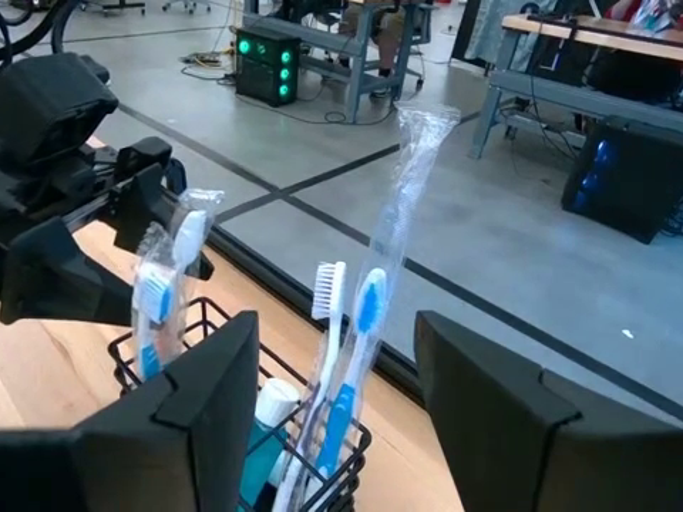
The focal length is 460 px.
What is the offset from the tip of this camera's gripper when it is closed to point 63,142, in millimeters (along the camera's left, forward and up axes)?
(146, 118, 77)

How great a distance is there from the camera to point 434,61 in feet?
16.971

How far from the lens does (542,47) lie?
8.807ft

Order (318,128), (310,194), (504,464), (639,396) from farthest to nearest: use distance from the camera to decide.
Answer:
(318,128)
(310,194)
(639,396)
(504,464)

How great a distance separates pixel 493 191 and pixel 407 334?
4.550ft

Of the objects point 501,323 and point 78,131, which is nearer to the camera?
point 78,131

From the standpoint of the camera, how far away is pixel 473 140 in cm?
335.3

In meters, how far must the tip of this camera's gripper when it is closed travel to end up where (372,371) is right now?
0.314

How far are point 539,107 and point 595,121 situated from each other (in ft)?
2.048

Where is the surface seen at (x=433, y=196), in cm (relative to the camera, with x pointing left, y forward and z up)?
(-49.3, 257.6, 32.3)

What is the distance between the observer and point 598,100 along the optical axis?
2.524 m

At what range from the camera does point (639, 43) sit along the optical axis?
2.306 metres

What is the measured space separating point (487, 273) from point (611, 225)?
0.934m

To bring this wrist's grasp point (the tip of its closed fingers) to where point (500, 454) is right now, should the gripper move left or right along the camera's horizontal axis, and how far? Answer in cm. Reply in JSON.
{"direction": "right", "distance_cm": 2.4}

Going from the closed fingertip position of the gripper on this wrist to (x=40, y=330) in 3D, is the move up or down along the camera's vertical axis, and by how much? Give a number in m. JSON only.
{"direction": "down", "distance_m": 0.051}

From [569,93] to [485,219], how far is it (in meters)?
0.883

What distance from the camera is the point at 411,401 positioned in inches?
15.43

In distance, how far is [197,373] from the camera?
71 mm

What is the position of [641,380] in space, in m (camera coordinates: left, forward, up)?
(-1.003, 1.645, -0.419)

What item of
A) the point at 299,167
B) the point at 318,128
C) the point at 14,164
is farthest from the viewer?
the point at 318,128

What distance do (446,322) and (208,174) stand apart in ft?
8.322

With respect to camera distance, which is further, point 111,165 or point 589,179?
point 589,179

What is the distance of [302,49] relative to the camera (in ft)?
11.648

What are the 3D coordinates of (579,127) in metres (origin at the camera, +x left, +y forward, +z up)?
(-1.445, 2.937, 0.786)

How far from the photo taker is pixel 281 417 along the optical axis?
0.862ft

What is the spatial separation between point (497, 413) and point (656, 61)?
318.4 cm

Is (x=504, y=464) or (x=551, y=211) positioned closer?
(x=504, y=464)
